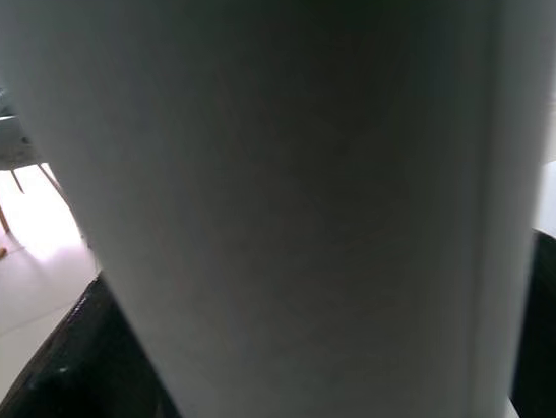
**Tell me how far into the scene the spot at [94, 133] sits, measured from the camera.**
50 millimetres

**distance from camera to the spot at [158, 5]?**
41 millimetres

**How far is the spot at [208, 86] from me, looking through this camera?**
44 millimetres

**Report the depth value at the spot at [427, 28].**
42 millimetres

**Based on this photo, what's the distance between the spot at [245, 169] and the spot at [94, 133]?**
19 millimetres

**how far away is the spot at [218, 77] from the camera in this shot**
43 millimetres

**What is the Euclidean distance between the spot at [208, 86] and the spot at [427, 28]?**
23 millimetres

